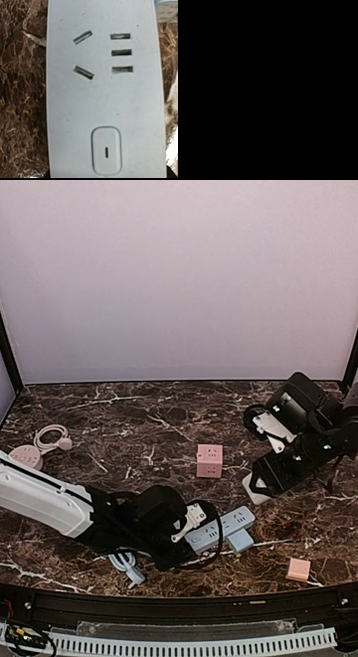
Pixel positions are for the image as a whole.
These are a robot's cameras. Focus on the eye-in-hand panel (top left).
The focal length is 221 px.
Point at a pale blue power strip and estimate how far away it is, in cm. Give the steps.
Location: (105, 54)
Endpoints: (46, 62), (160, 58)
Span in the image = sqrt((160 - 46)^2 + (62 - 58)^2) = 114 px
Real span ≈ 4.3 cm
Distance from the camera = focal length * real span / span in the image = 221 * 4.3 / 114 = 8.3 cm
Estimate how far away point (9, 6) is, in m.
0.117
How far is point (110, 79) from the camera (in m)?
0.080
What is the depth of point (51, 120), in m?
0.078
